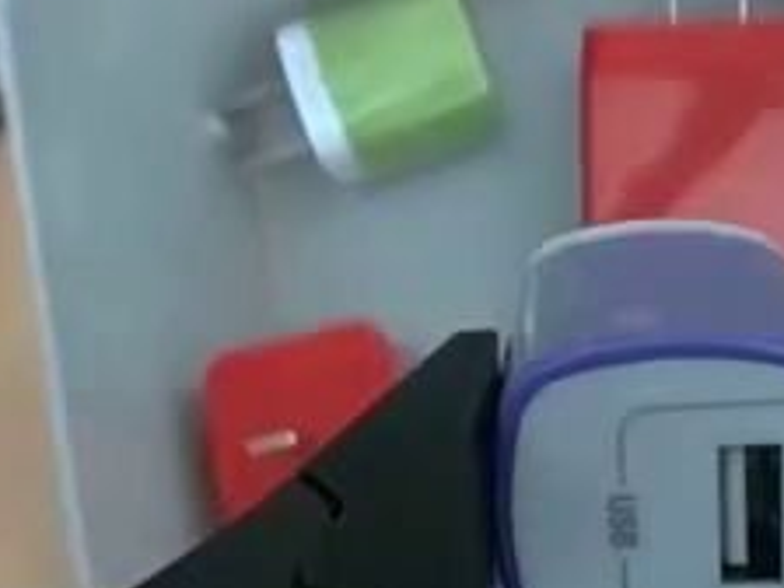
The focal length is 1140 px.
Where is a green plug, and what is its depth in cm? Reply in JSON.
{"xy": [390, 75], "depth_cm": 20.8}
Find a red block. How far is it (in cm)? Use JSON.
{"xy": [705, 120], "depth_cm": 18.8}
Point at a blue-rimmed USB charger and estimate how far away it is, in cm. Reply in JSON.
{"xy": [677, 481], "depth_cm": 8.4}
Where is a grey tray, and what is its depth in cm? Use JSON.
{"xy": [106, 250], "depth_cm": 16.7}
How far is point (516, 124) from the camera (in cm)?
22.6
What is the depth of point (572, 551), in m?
0.084
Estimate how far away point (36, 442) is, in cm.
22.4
